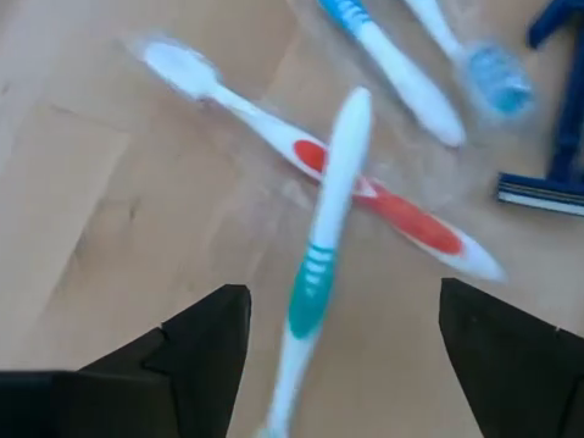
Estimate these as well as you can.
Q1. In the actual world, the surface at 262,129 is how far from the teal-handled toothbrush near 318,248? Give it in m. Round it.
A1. About 0.05 m

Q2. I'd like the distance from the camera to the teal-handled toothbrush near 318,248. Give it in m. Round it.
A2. About 0.14 m

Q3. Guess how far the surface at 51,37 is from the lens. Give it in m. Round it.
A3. About 0.18 m

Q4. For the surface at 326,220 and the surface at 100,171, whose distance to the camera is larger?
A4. The surface at 100,171

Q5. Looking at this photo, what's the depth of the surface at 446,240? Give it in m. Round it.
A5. About 0.14 m

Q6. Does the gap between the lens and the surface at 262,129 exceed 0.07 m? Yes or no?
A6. Yes

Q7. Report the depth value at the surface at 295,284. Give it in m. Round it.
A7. About 0.14 m

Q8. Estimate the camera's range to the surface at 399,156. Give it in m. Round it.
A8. About 0.15 m

